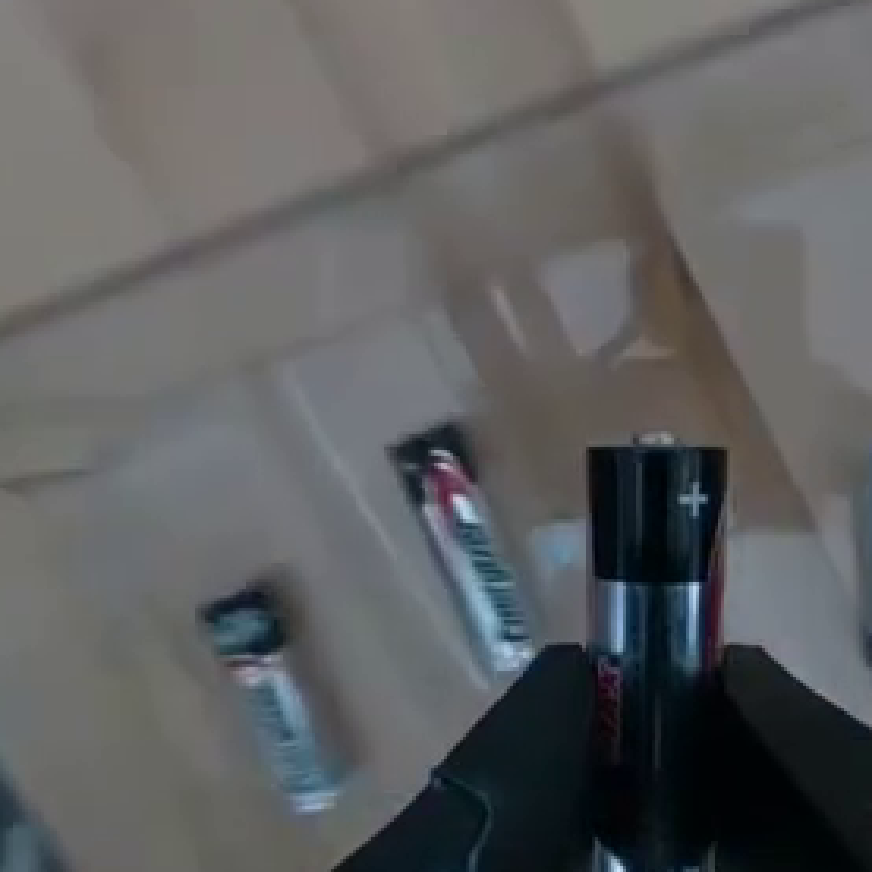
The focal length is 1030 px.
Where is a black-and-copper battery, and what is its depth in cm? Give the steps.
Pixel: (656, 480)
Edges: (599, 690), (716, 690)
Size in pixels = 716 - 599 = 117 px
Real size ≈ 1.1 cm
Depth = focal length * real size / size in pixels = 1030 * 1.1 / 117 = 9.7 cm
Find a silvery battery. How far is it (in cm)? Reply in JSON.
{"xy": [432, 458], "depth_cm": 20.6}
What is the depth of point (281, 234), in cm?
20.6
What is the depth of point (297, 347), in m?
0.210
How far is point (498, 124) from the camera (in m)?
0.193
